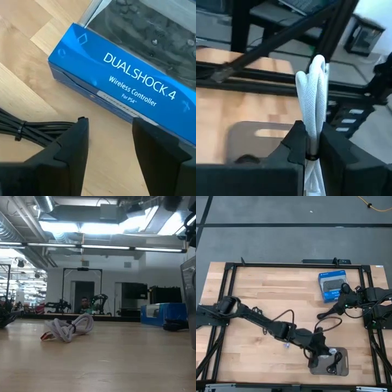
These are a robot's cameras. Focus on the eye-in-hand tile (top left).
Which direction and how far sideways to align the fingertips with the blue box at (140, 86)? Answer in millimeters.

right: 33 millimeters

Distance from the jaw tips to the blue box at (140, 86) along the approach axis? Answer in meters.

0.07 meters

